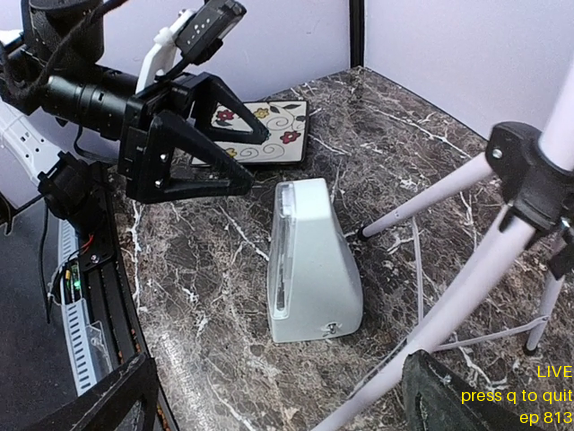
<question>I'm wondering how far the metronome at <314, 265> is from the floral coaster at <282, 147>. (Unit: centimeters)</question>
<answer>35.1</answer>
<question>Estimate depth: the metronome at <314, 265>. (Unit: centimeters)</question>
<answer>23.8</answer>
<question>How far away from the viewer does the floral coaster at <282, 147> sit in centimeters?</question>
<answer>54.9</answer>
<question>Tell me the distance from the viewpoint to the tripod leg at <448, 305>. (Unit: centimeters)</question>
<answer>12.3</answer>
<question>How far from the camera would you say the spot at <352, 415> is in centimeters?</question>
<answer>17.9</answer>
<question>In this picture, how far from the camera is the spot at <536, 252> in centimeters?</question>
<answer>35.7</answer>
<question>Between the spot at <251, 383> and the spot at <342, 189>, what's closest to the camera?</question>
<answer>spot at <251, 383></answer>
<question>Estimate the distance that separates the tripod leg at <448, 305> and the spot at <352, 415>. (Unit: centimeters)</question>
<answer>11.5</answer>
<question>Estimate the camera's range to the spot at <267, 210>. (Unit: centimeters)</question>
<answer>47.3</answer>
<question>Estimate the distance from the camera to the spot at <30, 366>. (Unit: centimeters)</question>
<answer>32.6</answer>
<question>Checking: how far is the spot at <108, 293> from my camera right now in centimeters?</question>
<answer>40.5</answer>
